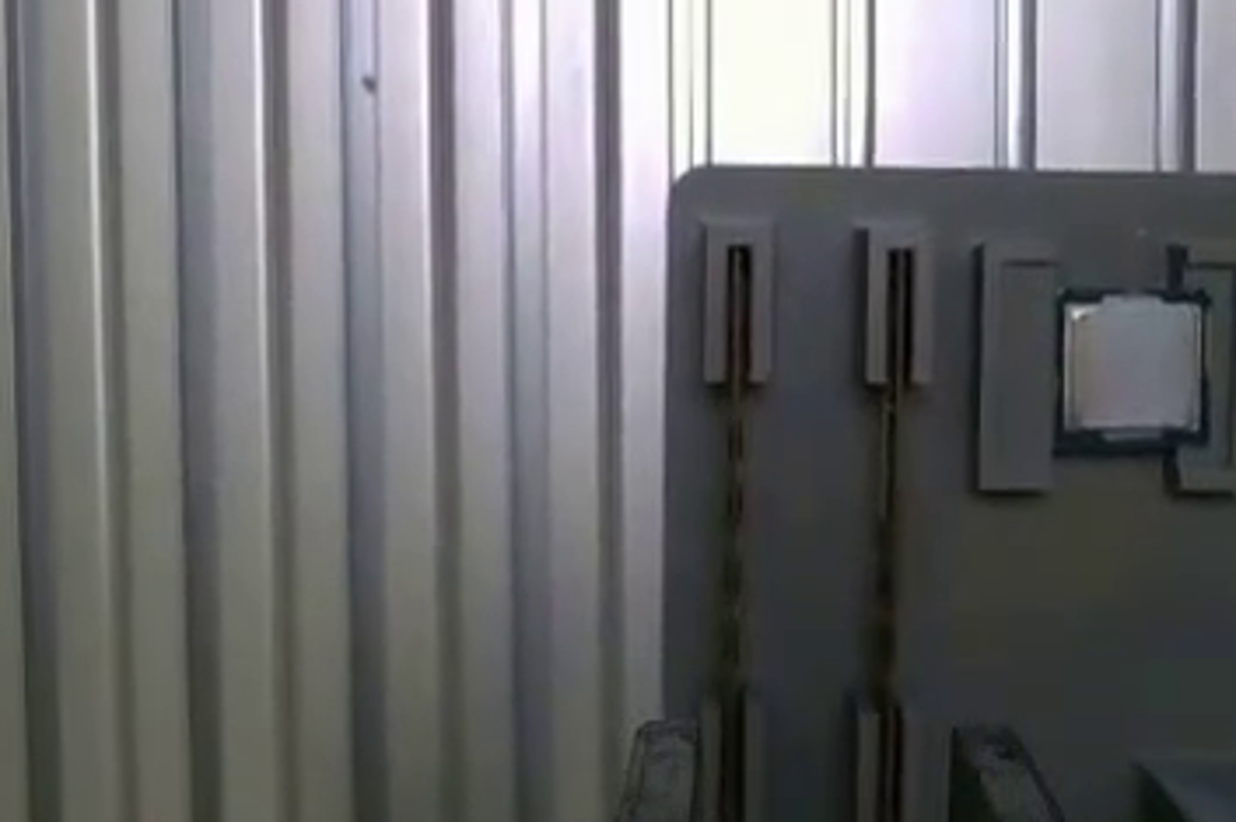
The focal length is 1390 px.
<question>Is the width of the square silver processor over 2cm?</question>
<answer>Yes.</answer>
<question>Please say which way the square silver processor must be moved horizontally for it to be centred in this photo.</question>
<answer>Left.</answer>
